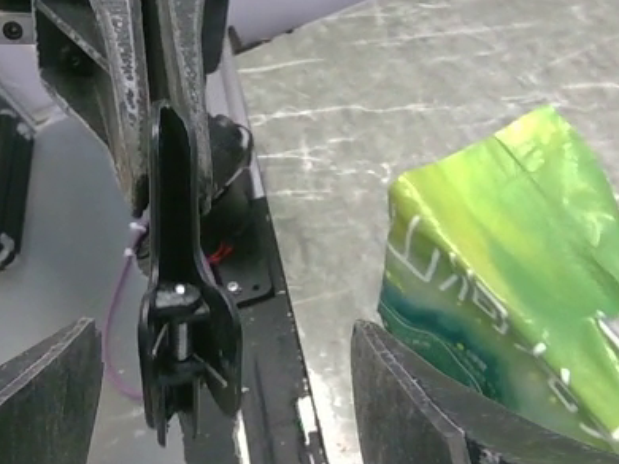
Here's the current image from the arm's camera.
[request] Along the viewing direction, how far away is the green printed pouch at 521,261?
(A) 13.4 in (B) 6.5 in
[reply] A
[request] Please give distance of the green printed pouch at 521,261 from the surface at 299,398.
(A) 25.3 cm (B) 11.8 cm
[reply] A
